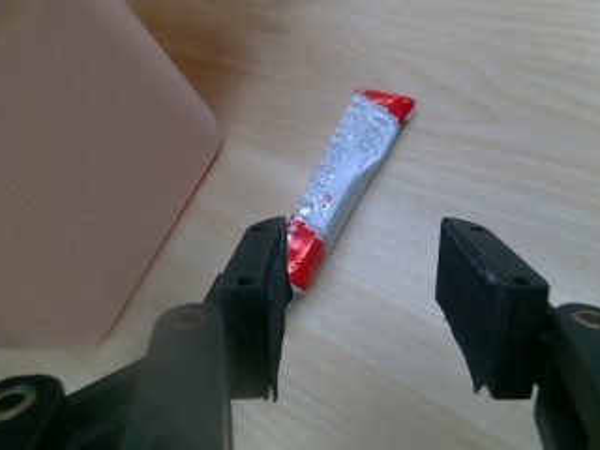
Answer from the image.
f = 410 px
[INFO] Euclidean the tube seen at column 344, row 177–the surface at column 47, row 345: 154 mm
